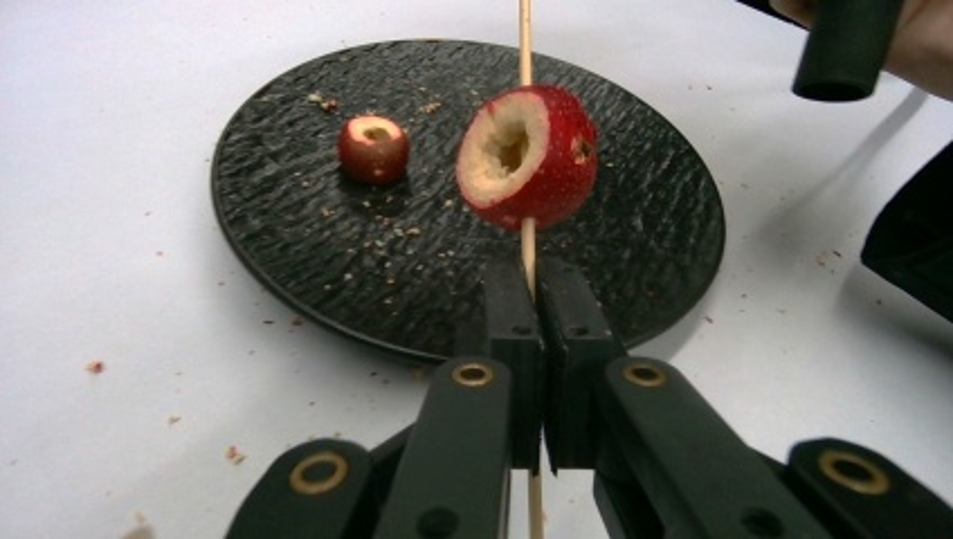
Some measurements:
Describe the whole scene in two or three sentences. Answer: A dark, textured round plate sits on a white surface scattered with small crumbs. A smaller red fruit with its top cut open rests on the plate, while a larger hollowed red fruit is skewered on a thin stick held by a black gripper. Part of a hand and some black objects can be seen at the right edge.
Which is further into the scene, the smaller red fruit at (374, 147) or the cored red fruit at (529, 158)? Answer: smaller red fruit
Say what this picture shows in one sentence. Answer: A black gripper holds a thin stick that runs through a hollowed red fruit, above a dark round plate with a smaller cut red fruit on it.
Hey, how wide's the smaller red fruit at (374, 147), in centimeters? Answer: 2.8
How far away from the viewer does the plate at (628, 225) sit, in centimeters? Answer: 20.4
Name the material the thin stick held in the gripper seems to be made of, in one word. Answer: Wood
